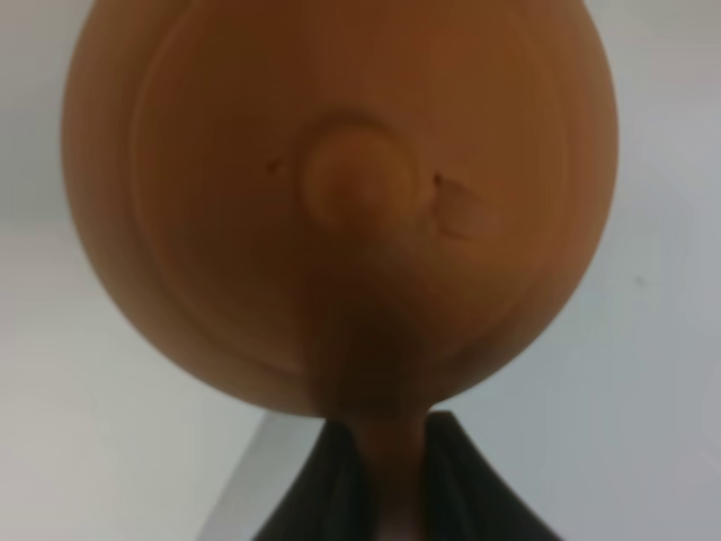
Comparing pixel (38, 44) and pixel (46, 496), the smaller distance from the camera belongs to pixel (38, 44).
A straight line from pixel (443, 460) to pixel (325, 457) would be 1.7 cm long.
The estimated distance from pixel (38, 44) to pixel (27, 187) is 3.9 cm.
